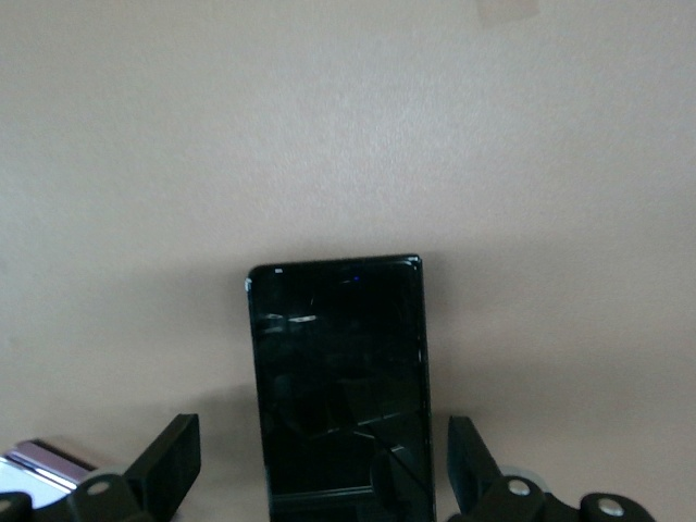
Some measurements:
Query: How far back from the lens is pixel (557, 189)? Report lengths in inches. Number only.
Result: 6.8
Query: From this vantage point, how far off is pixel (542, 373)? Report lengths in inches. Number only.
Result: 7.2
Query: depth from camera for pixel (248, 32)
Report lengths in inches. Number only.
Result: 6.5
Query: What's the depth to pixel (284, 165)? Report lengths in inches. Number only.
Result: 6.8
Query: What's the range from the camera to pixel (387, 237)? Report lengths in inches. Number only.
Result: 6.9
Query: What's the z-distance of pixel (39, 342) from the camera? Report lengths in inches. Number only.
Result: 7.2
